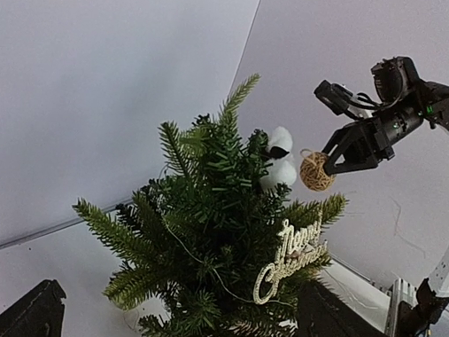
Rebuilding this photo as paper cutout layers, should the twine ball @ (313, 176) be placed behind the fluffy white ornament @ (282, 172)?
Yes

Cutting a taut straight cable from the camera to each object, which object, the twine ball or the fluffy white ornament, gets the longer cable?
The twine ball

